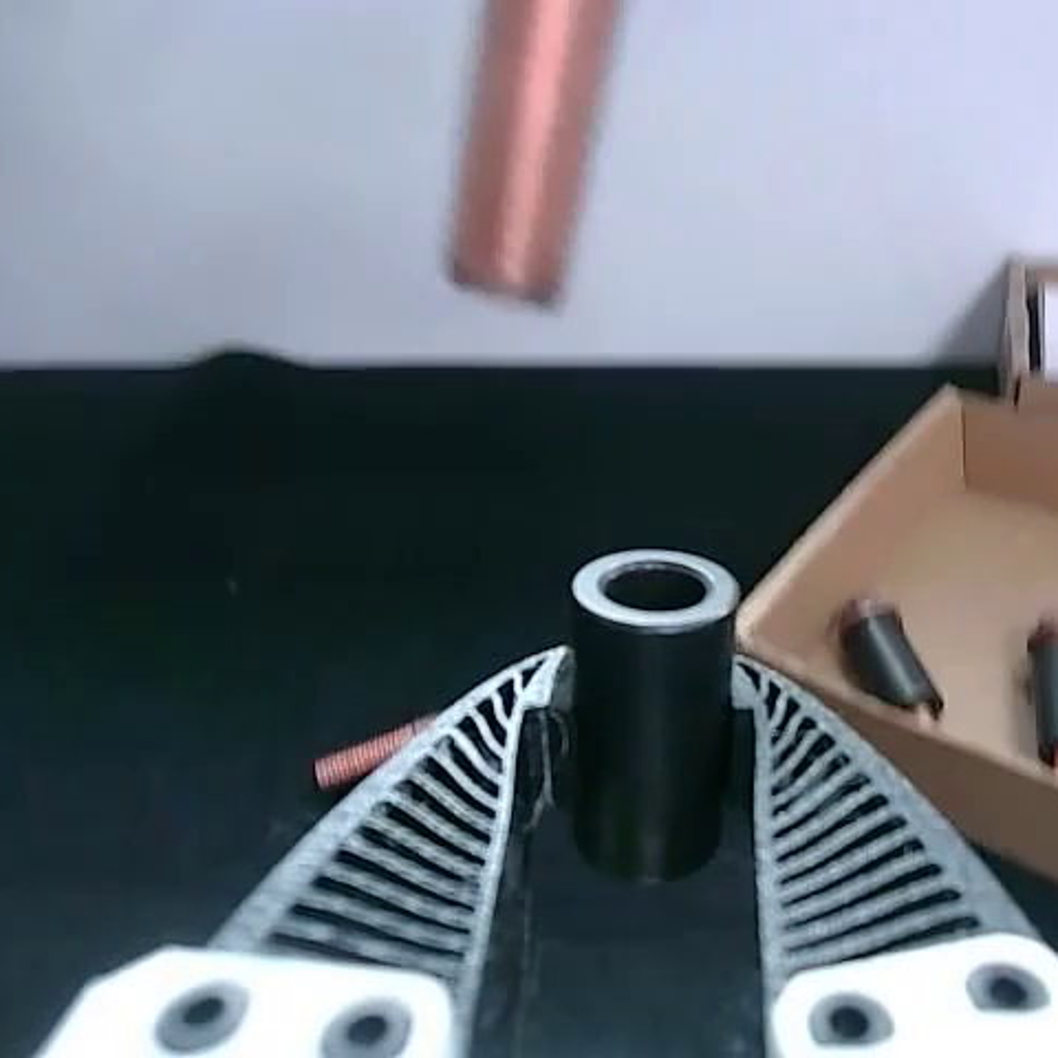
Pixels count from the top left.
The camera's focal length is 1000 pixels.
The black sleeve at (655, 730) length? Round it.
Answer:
4 cm
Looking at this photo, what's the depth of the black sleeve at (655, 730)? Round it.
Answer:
12 cm
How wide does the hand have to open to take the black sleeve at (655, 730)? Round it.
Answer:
2 cm
